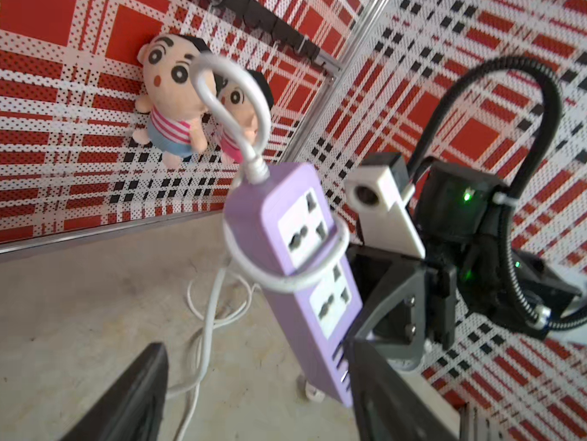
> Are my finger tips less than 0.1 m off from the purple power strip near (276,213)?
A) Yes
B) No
A
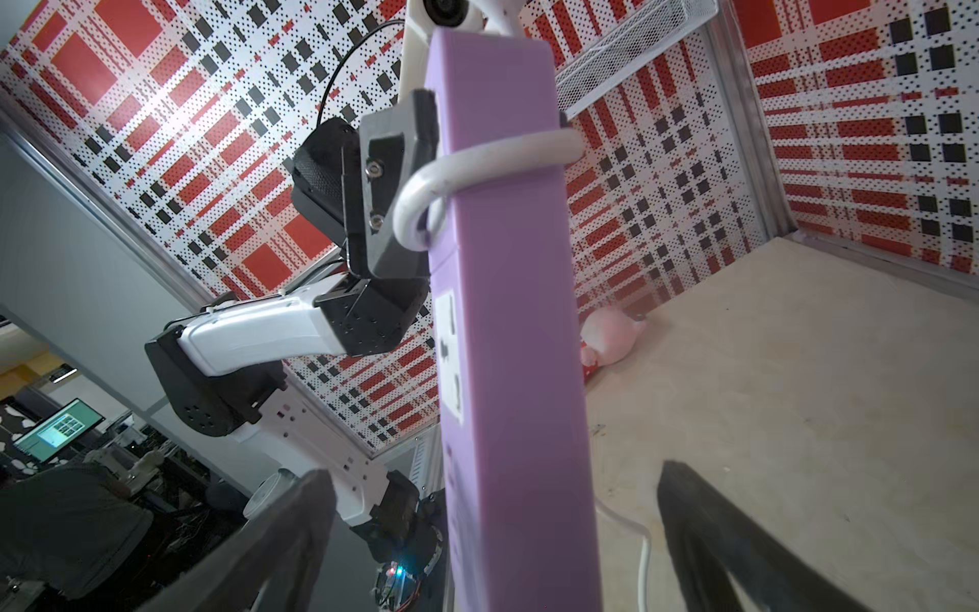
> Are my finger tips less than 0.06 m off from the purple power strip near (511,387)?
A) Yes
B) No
A
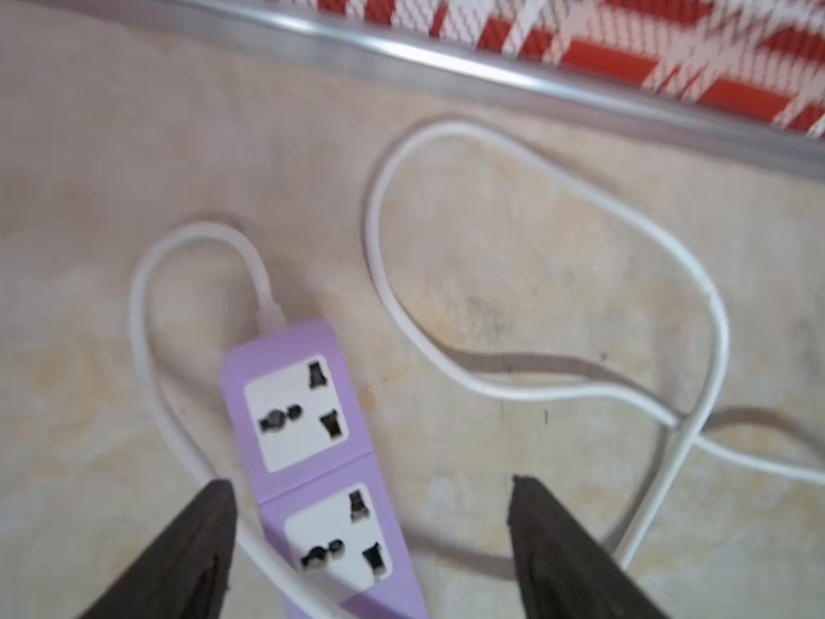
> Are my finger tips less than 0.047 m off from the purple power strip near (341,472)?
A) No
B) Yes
A
